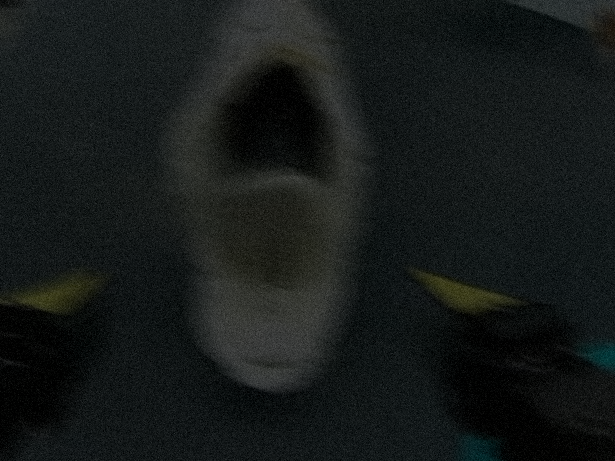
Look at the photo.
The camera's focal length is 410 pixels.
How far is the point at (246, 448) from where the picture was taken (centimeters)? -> 23.9 centimetres
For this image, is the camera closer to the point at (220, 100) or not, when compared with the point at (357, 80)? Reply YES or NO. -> YES
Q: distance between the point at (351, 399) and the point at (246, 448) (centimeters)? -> 7.4 centimetres
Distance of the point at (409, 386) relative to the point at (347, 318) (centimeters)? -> 6.9 centimetres
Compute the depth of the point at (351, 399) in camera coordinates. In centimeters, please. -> 25.9 centimetres
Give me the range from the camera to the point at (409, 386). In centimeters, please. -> 26.9 centimetres
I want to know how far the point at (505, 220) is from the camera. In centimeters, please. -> 31.3 centimetres
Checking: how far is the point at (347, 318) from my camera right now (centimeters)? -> 27.0 centimetres
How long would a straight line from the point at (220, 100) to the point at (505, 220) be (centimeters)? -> 24.7 centimetres
